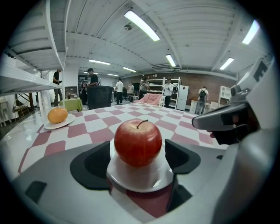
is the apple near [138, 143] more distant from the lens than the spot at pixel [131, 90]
nope

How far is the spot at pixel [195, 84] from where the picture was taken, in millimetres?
approx. 3433 millimetres

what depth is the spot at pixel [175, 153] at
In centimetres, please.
approx. 5.3 centimetres

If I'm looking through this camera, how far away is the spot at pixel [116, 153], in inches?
approx. 4.4 inches

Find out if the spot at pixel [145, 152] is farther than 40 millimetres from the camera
yep

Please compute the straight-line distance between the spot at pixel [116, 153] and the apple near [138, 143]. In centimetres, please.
approx. 7.2 centimetres

